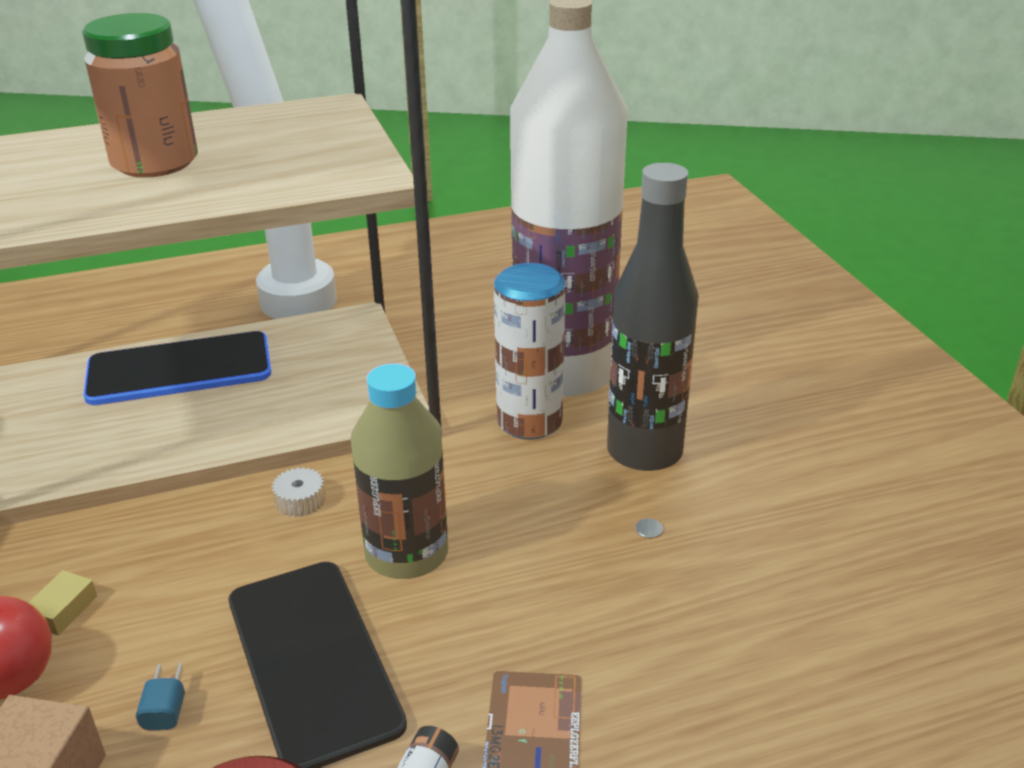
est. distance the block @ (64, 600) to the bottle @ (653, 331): 43.0 cm.
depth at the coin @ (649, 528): 76.9 cm.
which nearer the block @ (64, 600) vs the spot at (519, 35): The block @ (64, 600).
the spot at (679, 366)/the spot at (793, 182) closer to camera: The spot at (679, 366).
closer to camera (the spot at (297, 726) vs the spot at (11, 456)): The spot at (297, 726).
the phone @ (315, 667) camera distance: 66.0 cm.
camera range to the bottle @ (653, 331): 75.5 cm.
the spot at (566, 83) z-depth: 77.3 cm.
